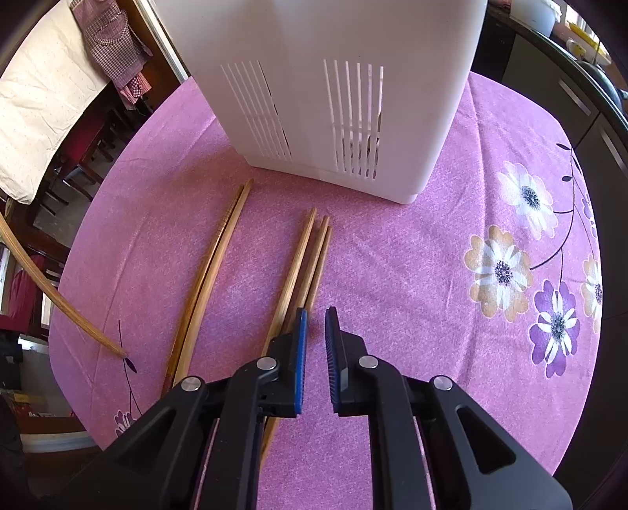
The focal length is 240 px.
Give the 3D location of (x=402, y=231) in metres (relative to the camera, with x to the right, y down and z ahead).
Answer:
(0.057, -0.017, 0.145)

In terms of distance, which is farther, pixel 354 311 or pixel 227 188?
pixel 227 188

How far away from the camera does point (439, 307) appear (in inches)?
4.95

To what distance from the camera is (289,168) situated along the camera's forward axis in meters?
0.160

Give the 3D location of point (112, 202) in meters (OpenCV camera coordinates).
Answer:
(-0.232, -0.066, 0.205)

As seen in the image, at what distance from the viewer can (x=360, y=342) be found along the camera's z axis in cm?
9.6

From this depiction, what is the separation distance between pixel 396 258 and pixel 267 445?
14.0cm

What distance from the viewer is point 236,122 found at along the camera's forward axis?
12.8cm

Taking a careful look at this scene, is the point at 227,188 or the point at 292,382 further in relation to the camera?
the point at 227,188

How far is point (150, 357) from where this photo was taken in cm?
14.1

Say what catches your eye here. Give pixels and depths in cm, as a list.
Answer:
- white utensil holder (334, 86): 8.1 cm

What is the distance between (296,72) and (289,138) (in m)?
0.049

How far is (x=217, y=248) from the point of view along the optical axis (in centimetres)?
15.5

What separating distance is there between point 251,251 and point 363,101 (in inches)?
4.40

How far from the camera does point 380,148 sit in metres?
0.107

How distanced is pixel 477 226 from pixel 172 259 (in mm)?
224

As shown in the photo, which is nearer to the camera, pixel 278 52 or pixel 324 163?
pixel 278 52

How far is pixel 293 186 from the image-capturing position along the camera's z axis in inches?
6.57
